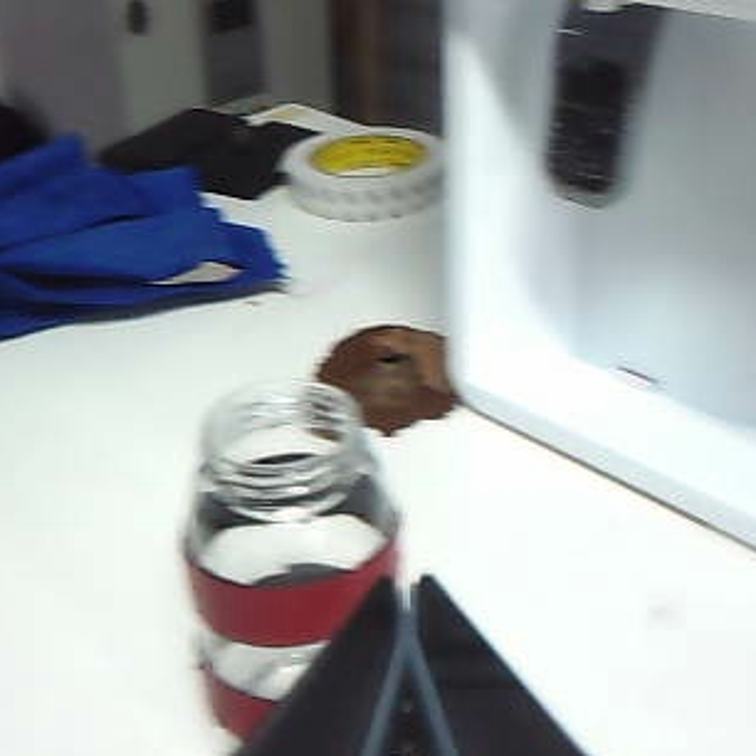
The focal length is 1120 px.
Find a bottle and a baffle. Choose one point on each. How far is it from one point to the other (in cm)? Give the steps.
Bottle: pixel (287, 547), depth ≈ 29.3 cm
Baffle: pixel (591, 100), depth ≈ 40.0 cm
Difference across the image ≈ 16.9 cm
Depth difference = 40.0 - 29.3 = 10.7 cm
Total distance = √(difference across the image² + depth difference²) = √(16.9² + 10.7²) = 20.0 cm
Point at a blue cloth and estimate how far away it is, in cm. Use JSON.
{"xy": [50, 253], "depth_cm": 61.0}
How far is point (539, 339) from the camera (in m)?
0.512
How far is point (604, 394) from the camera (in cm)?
49.2
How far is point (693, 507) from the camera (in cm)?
43.7
